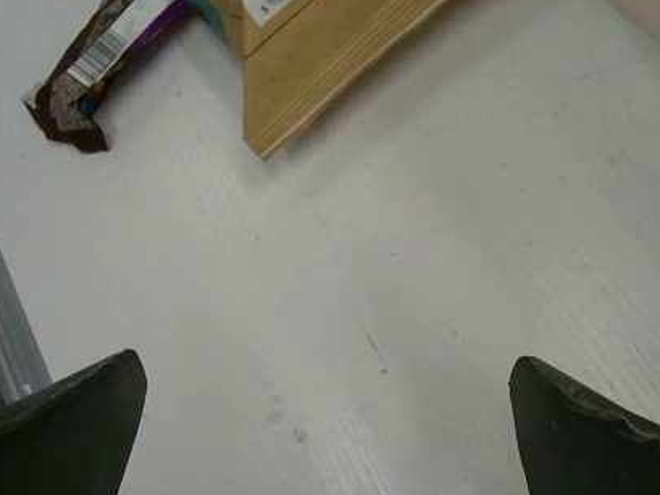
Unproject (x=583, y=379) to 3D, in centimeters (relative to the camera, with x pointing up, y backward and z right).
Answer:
(-5.3, -24.5, 10.1)

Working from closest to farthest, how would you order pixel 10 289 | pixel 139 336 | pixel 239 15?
pixel 239 15 → pixel 139 336 → pixel 10 289

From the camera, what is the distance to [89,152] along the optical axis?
1.163ft

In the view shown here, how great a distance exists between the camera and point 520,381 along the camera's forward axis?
0.14 meters

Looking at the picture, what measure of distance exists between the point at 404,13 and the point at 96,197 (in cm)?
18.9

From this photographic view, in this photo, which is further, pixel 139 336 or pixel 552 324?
pixel 139 336

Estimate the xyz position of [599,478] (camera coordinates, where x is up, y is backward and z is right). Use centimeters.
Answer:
(-3.6, -9.4, 4.2)

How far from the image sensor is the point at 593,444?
97mm

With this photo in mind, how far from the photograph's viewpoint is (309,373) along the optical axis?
284 mm

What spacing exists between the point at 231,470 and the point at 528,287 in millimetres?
156

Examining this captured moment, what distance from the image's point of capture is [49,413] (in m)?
0.10

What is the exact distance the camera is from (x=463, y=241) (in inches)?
10.86

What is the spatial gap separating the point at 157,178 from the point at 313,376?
0.14 meters

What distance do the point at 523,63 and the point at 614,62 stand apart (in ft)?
0.12

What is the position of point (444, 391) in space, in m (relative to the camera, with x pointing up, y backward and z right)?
(-0.061, -0.262, 0.049)

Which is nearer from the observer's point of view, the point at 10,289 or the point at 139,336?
the point at 139,336

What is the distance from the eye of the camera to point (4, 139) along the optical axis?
38.0 cm

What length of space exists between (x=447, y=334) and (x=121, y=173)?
0.641 feet

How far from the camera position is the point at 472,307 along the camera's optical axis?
26.7 cm

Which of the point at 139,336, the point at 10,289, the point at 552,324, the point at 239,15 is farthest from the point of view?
the point at 10,289

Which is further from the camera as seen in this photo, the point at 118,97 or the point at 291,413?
the point at 118,97

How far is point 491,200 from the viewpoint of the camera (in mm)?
276

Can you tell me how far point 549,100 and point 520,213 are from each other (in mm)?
52
